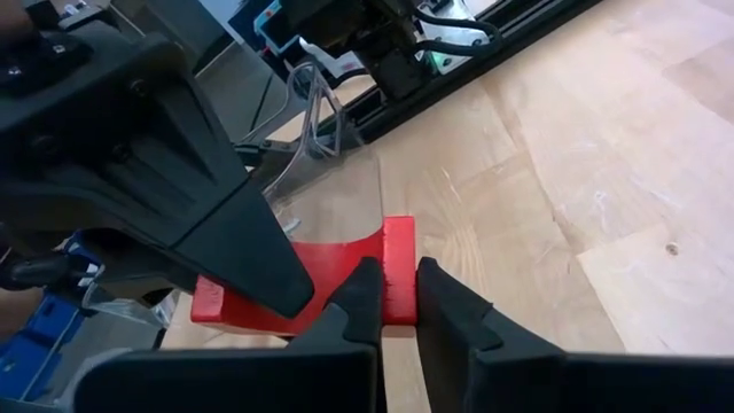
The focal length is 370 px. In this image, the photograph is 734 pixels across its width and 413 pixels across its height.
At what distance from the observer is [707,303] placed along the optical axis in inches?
5.91

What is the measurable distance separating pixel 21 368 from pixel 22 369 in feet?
0.039

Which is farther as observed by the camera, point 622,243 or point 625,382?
point 622,243

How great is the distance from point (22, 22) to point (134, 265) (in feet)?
0.270

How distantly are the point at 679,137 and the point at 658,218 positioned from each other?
0.053 meters

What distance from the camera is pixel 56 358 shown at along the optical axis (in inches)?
99.10

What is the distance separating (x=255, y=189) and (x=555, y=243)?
16.9cm

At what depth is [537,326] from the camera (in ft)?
0.608

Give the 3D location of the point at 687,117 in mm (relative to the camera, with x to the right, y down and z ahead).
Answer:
(172, -49, 200)

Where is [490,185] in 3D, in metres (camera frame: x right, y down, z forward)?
(0.083, -0.016, 0.260)

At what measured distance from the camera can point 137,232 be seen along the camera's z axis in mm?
92

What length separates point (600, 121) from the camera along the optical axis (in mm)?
235

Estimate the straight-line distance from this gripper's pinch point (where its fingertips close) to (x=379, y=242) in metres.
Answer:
0.012

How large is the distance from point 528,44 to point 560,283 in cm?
23.2

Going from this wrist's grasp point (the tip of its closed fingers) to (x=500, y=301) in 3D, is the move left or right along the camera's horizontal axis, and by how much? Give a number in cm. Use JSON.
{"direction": "right", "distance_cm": 6.1}

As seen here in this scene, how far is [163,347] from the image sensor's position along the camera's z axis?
40.7cm

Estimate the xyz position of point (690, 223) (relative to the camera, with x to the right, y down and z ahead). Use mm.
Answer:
(148, 7, 170)

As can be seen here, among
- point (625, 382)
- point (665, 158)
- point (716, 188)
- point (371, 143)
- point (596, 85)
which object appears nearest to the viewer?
point (625, 382)

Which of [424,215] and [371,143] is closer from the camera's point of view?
[424,215]

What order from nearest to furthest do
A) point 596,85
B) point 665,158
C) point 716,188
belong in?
1. point 716,188
2. point 665,158
3. point 596,85

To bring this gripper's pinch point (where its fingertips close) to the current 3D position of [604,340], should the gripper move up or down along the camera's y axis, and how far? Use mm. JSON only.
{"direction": "down", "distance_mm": 40}

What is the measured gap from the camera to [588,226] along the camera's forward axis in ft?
0.652

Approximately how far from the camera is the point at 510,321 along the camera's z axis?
0.069 m

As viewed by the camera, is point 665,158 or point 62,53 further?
point 665,158

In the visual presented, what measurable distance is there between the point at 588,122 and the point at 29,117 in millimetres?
270

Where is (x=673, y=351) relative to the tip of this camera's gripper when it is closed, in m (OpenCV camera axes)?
(0.111, 0.039, 0.038)

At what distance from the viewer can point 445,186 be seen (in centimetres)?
28.7
